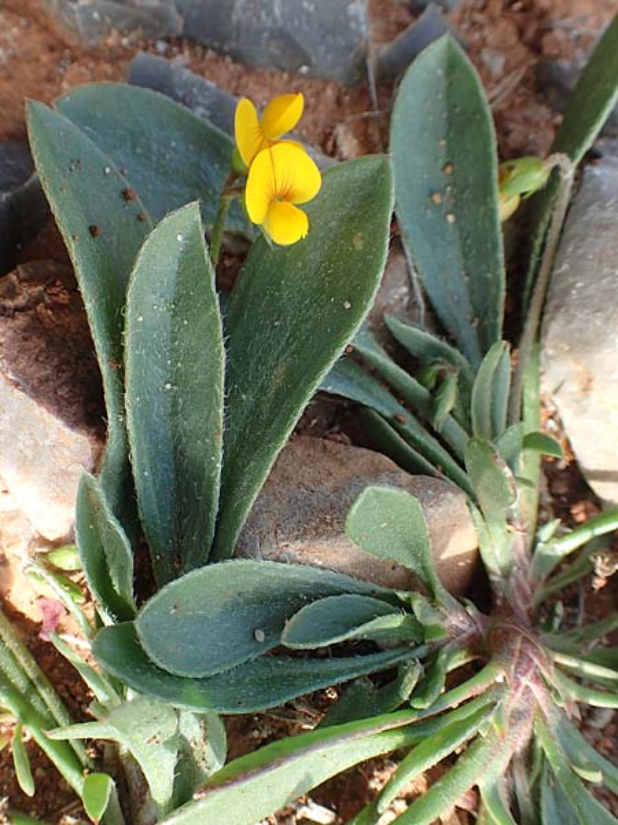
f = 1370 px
How far away does the grey rock @ x=327, y=503 sit from the point where this was shot, in inches?
6.8
How far away does the green flower stem @ x=541, y=283 sit from the point where this was shot, in inches?
7.7
How far away does the surface at x=187, y=55 sit from the point where this was shot, in inches?
7.9
How far away does the green leaf @ x=94, y=256 sit from the point where this was shot, in inches?
6.4
